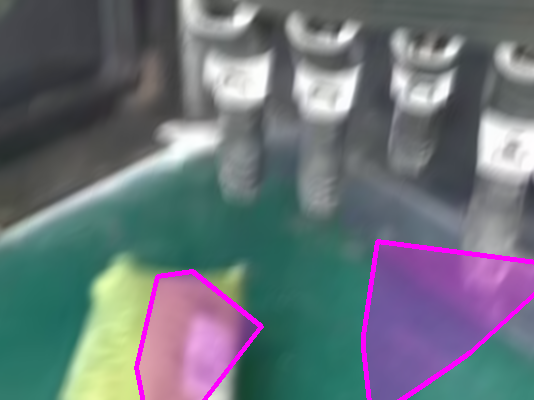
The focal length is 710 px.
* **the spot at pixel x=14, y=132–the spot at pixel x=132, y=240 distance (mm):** 76
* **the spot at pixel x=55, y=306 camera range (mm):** 296
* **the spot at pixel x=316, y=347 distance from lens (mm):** 275
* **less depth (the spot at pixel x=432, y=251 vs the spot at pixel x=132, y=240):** spot at pixel x=432, y=251
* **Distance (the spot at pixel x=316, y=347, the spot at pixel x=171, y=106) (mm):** 168
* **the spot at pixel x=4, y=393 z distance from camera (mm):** 253
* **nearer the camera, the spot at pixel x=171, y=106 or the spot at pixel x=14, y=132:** spot at pixel x=14, y=132
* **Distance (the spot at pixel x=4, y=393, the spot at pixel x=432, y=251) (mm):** 179
